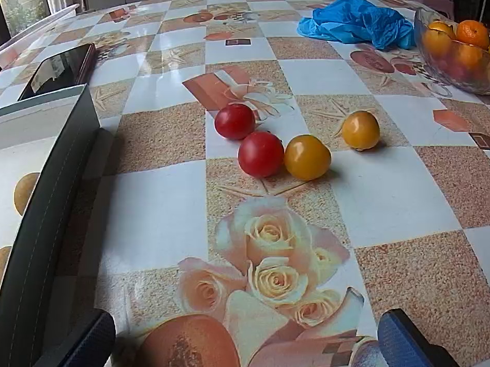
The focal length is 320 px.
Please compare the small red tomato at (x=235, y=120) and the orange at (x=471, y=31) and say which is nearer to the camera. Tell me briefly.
Going with the small red tomato.
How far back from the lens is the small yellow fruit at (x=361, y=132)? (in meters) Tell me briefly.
Maybe 0.165 metres.
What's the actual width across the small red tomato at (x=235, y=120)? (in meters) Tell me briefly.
About 0.024 metres across.
